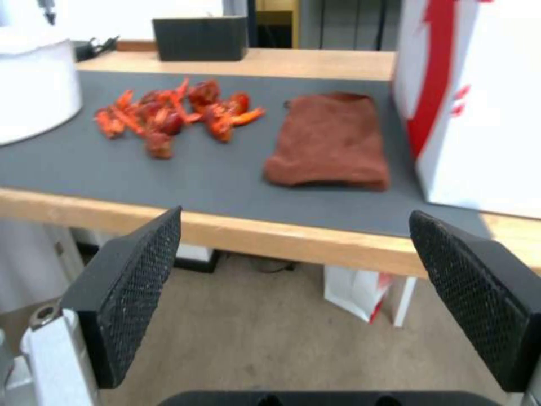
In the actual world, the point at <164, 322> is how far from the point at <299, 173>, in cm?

About 108.1 cm.

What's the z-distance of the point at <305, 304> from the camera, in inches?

About 47.8 in.

